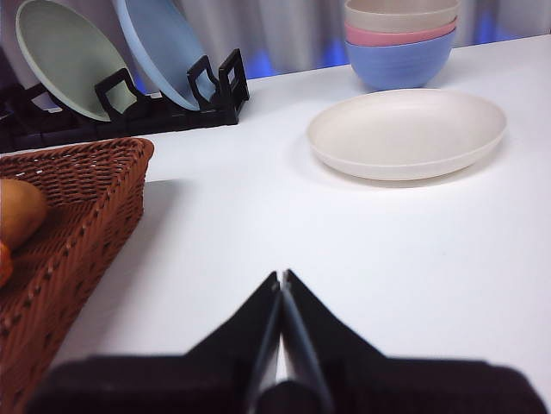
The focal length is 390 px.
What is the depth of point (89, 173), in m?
0.40
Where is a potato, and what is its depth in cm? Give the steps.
Location: (17, 211)
Edges: (24, 181), (24, 242)
Size in the image = 242 - 181 = 61 px
Physical size ≈ 5.4 cm
Distance from the camera = focal length * physical size / size in the image = 390 * 5.4 / 61 = 34.5 cm
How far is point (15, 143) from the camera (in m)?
0.62
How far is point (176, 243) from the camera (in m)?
0.34
